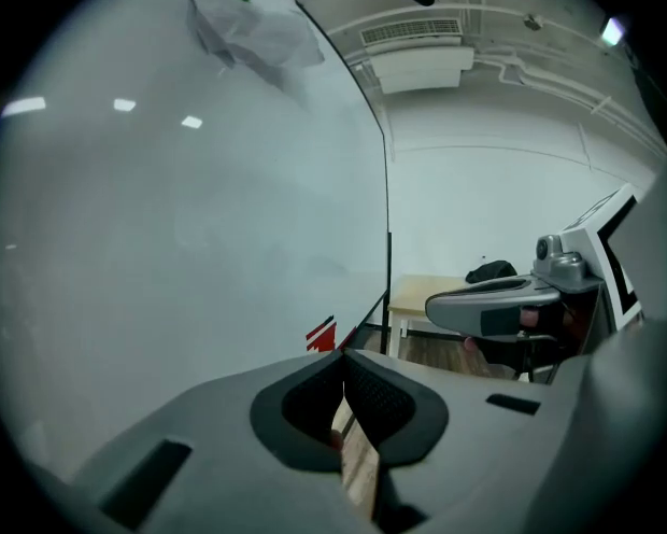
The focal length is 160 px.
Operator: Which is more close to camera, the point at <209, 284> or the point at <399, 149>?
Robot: The point at <209, 284>.
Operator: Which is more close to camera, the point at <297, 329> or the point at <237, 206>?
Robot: The point at <237, 206>.
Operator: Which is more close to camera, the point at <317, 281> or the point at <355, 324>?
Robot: The point at <317, 281>.
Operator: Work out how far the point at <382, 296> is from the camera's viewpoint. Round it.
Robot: 77 cm.
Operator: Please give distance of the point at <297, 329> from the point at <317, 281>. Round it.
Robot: 9 cm.
